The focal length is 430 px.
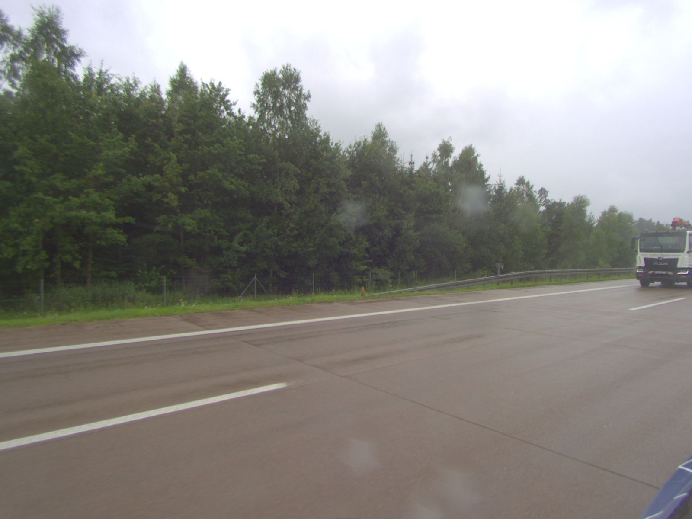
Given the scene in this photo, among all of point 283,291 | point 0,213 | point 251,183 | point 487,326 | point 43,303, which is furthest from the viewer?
point 283,291

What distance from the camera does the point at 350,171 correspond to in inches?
1466

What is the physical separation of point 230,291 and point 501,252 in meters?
31.0

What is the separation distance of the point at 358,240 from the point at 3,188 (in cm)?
2152

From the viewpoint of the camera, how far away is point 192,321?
9499mm

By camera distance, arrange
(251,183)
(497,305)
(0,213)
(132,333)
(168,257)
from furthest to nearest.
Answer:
1. (251,183)
2. (168,257)
3. (0,213)
4. (497,305)
5. (132,333)

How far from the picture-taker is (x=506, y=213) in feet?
170

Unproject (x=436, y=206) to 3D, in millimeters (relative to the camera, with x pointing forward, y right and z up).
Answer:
(39315, 8299, 4717)

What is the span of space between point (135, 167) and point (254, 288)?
1293cm

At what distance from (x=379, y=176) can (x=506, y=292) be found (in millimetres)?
23596

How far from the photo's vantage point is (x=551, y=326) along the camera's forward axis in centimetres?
918

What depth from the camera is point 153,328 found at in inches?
344

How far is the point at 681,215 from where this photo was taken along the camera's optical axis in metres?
23.1

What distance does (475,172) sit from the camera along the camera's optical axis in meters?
47.7

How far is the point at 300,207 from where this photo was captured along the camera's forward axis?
28.7 m

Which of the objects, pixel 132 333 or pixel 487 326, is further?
pixel 487 326

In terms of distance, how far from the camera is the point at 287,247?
89.9ft

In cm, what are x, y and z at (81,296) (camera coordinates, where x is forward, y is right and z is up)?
(2067, -1267, -168)

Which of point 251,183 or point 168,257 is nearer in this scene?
point 168,257

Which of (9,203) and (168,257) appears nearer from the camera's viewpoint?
(9,203)

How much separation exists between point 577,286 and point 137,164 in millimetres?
27763

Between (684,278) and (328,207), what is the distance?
70.1 feet

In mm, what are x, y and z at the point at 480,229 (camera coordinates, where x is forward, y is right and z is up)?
(52352, 16404, 3486)
